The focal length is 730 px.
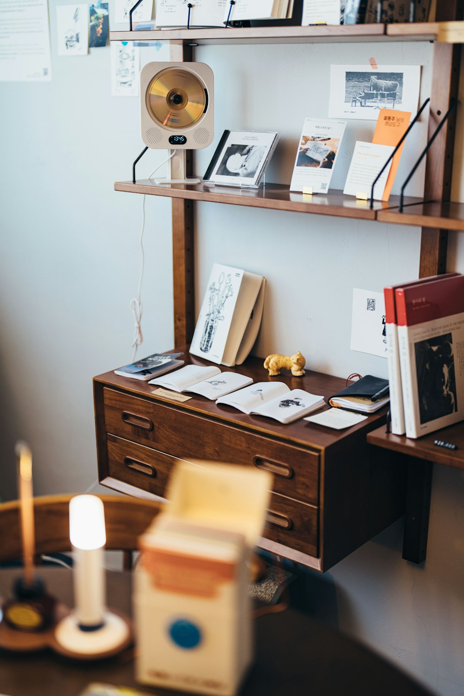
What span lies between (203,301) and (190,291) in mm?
121

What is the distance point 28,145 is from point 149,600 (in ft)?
6.90

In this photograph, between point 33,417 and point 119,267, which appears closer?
point 119,267

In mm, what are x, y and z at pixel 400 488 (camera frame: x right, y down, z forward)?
(412, 344, 1785)

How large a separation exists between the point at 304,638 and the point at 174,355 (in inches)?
45.9

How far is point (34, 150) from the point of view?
2535mm

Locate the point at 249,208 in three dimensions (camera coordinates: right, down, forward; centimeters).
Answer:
(5, -38, 197)

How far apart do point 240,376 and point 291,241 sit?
38 cm

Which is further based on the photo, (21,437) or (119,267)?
(21,437)

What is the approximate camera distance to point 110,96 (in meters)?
2.23

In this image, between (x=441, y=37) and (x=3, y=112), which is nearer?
(x=441, y=37)

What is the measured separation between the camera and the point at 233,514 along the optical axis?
833 mm

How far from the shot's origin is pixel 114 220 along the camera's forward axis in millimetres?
2357

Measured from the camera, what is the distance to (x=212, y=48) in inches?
76.7

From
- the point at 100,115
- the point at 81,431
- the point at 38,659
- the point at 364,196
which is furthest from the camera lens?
the point at 81,431

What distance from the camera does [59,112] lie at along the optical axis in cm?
241

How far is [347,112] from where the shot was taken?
1.73 metres

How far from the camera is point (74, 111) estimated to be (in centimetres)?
236

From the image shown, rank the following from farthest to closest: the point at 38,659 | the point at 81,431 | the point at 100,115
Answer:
the point at 81,431 → the point at 100,115 → the point at 38,659

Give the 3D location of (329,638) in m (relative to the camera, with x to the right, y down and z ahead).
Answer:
(0.13, 0.39, 0.99)

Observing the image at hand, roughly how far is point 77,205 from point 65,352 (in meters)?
0.55

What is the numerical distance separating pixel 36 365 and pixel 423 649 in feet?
5.59

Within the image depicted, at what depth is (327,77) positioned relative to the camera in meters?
1.75
